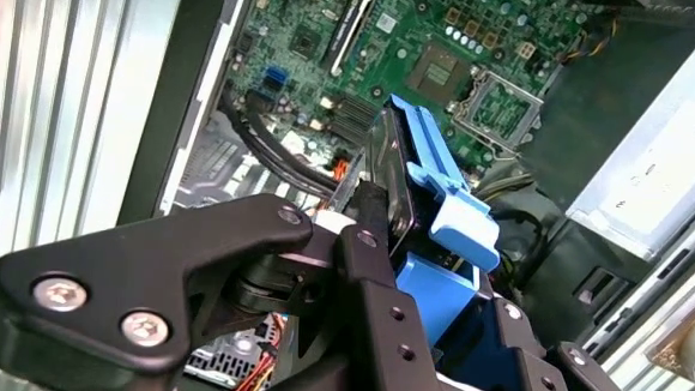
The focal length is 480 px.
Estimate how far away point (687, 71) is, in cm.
27.1
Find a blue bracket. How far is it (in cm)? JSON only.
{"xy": [463, 229], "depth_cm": 12.9}
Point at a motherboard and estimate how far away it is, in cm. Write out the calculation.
Location: (471, 52)
Opposite edges: (229, 75), (556, 75)
Apparent size = 556 - 229 = 327 px
True size ≈ 27.9 cm
Distance from the camera = focal length · true size / apparent size = 480 · 27.9 / 327 = 41.0 cm
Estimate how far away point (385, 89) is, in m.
0.407
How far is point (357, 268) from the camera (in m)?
0.099
